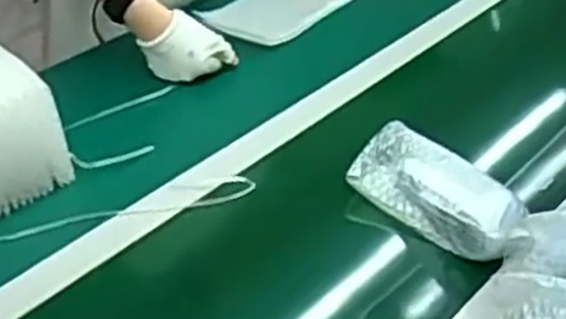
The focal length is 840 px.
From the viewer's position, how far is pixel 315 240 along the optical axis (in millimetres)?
1040

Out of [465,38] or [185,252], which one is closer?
[185,252]

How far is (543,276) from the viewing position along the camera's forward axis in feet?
2.397

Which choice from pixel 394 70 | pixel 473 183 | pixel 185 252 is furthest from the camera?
pixel 394 70

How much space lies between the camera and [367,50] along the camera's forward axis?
1159mm

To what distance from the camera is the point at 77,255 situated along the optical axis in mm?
852

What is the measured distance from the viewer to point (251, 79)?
112.5cm

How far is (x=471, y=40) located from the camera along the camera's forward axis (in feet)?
3.960

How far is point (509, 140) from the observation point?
5.051 ft

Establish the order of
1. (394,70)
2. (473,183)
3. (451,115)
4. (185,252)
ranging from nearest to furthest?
(473,183)
(185,252)
(394,70)
(451,115)

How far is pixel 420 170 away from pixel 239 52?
35.2cm

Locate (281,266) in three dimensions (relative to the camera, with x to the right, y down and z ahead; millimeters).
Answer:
(-2, 130, 1032)

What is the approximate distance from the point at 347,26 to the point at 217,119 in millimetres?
253

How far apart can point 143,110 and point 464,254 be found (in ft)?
1.399

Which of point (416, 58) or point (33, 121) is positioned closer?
point (33, 121)

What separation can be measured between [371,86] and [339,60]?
0.295 ft

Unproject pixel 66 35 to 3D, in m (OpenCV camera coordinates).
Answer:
(-0.288, -0.166, 1.212)

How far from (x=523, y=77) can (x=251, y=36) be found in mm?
518

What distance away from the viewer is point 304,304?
3.698ft

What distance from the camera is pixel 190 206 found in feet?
2.939

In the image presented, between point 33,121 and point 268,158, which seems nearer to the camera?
point 33,121

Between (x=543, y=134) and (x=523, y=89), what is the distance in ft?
0.726

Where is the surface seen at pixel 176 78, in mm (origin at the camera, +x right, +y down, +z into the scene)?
(-130, -100, 1092)
